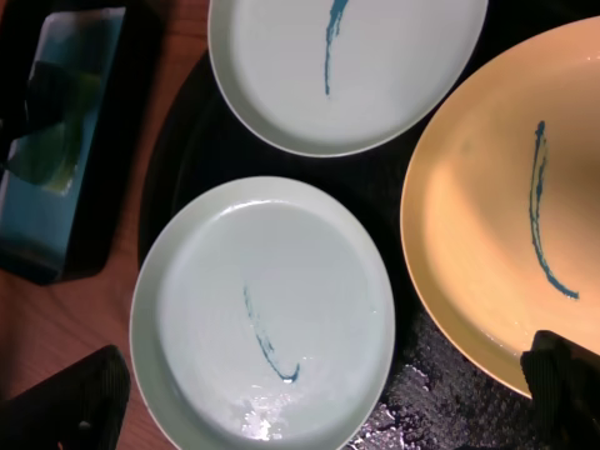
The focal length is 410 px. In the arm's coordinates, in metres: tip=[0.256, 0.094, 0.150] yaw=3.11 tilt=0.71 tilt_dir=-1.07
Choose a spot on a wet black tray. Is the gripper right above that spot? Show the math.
Wet black tray: pixel (446, 408)
Where the gripper would land: (425, 324)
Gap right in the picture ~ 0.010 m
Gap up in the picture ~ -0.046 m
Picture right, in the arm's axes = (cos(yaw), sin(yaw)) = (cos(3.11), sin(3.11)) = (-1.000, 0.032)
Picture up, in the arm's axes = (-sin(yaw), cos(yaw)) = (-0.032, -1.000)
Move = gap right * picture right + gap up * picture up = 0.010 * (-1.000, 0.032) + (-0.046) * (-0.032, -1.000) = (-0.009, 0.046) m
Goal = tip + move = (0.256, 0.094) + (-0.009, 0.046) = (0.247, 0.140) m
Length of the move = sqrt((-0.009)**2 + 0.046**2) = 0.047 m
Lined up (within 0.02 m)? 0.047 >= 0.02, so no
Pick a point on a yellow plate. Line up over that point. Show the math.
Yellow plate: pixel (583, 119)
Where the gripper would land: (425, 324)
Gap right in the picture ~ 0.086 m
Gap up in the picture ~ 0.105 m
Picture right, in the arm's axes = (cos(yaw), sin(yaw)) = (cos(3.11), sin(3.11)) = (-1.000, 0.032)
Picture up, in the arm's axes = (-sin(yaw), cos(yaw)) = (-0.032, -1.000)
Move = gap right * picture right + gap up * picture up = 0.086 * (-1.000, 0.032) + 0.105 * (-0.032, -1.000) = (-0.089, -0.102) m
Goal = tip + move = (0.256, 0.094) + (-0.089, -0.102) = (0.167, -0.008) m
Length of the move = sqrt((-0.089)**2 + (-0.102)**2) = 0.135 m
Lined up to begin with (within 0.02 m)? 0.135 >= 0.02, so no
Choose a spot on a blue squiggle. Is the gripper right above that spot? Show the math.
Blue squiggle: pixel (538, 175)
Where the gripper would land: (425, 324)
Gap right in the picture ~ 0.064 m
Gap up in the picture ~ 0.079 m
Picture right, in the arm's axes = (cos(yaw), sin(yaw)) = (cos(3.11), sin(3.11)) = (-1.000, 0.032)
Picture up, in the arm's axes = (-sin(yaw), cos(yaw)) = (-0.032, -1.000)
Move = gap right * picture right + gap up * picture up = 0.064 * (-1.000, 0.032) + 0.079 * (-0.032, -1.000) = (-0.067, -0.077) m
Goal = tip + move = (0.256, 0.094) + (-0.067, -0.077) = (0.189, 0.017) m
Length of the move = sqrt((-0.067)**2 + (-0.077)**2) = 0.102 m
Lined up (within 0.02 m)? 0.102 >= 0.02, so no
